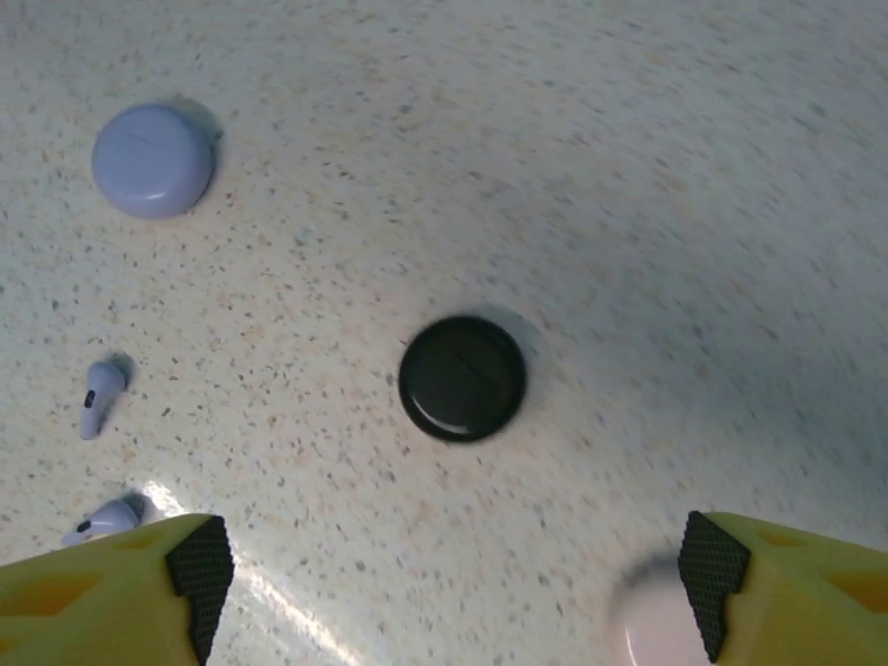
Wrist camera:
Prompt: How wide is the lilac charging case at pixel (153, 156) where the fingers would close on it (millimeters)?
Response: About 50 mm across.

